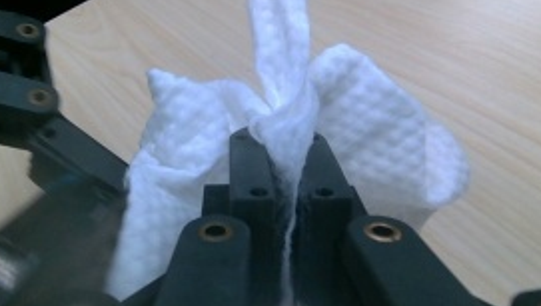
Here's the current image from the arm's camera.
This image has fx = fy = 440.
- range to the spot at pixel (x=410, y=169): 4 inches
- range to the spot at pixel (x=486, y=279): 8 inches
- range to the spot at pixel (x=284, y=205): 3 inches
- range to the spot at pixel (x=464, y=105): 10 inches
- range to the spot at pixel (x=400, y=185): 4 inches
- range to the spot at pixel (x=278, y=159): 4 inches
